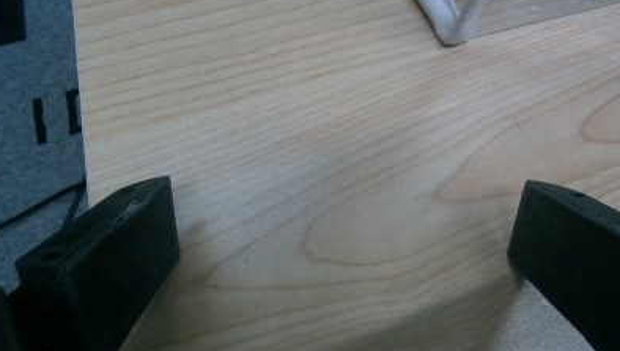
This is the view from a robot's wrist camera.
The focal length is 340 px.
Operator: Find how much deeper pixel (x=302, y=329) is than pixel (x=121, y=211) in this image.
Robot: 0.9in
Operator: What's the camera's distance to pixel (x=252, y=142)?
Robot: 4.5in
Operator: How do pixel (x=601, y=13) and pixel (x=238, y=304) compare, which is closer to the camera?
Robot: pixel (x=238, y=304)
